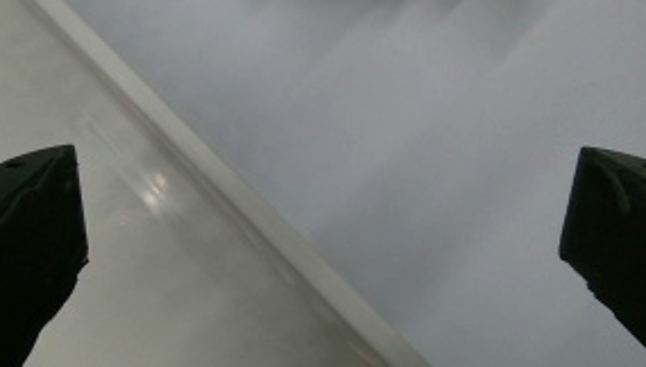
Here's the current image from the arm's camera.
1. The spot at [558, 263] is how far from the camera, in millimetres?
184
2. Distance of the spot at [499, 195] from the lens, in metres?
0.189
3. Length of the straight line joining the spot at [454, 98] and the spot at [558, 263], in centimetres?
7.2
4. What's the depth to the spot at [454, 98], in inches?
7.8
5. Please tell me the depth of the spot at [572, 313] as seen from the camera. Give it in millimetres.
180
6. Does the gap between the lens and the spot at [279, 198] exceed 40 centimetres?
No
